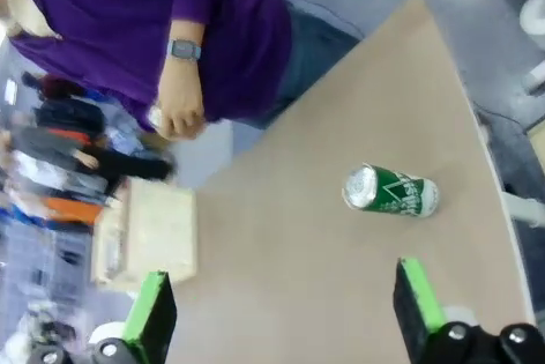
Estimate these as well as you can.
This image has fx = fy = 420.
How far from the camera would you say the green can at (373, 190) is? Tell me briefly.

The estimated depth of the green can at (373, 190) from the camera is 42.3 centimetres.

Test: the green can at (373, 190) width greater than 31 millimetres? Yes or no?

yes

